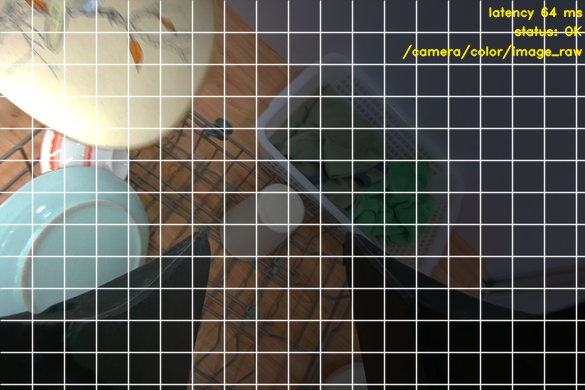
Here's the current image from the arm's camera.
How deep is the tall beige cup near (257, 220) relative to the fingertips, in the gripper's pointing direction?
0.163 metres
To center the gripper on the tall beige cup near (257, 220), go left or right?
Left
